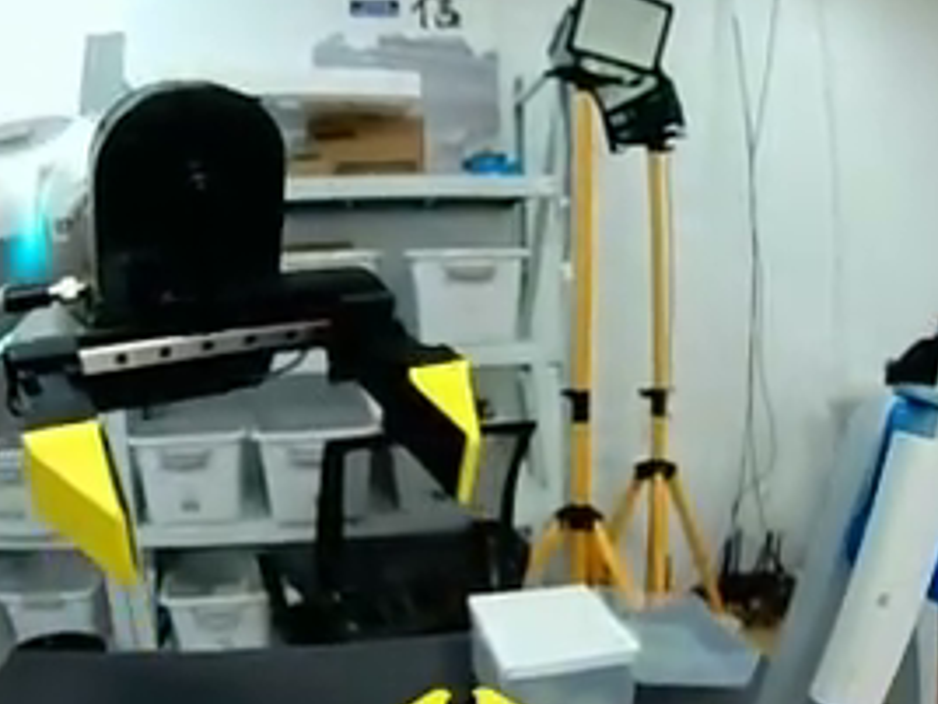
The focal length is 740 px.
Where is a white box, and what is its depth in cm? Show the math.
Pixel: (463, 285)
Edge pixels: (466, 251), (470, 346)
Apparent size = sqrt((470 - 466)^2 + (346 - 251)^2) = 95 px
Real size: about 23.4 cm
Distance from the camera = focal length * real size / apparent size = 740 * 23.4 / 95 = 182.3 cm
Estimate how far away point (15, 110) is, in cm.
195.3
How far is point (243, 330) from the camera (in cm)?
23.6
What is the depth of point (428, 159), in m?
2.209
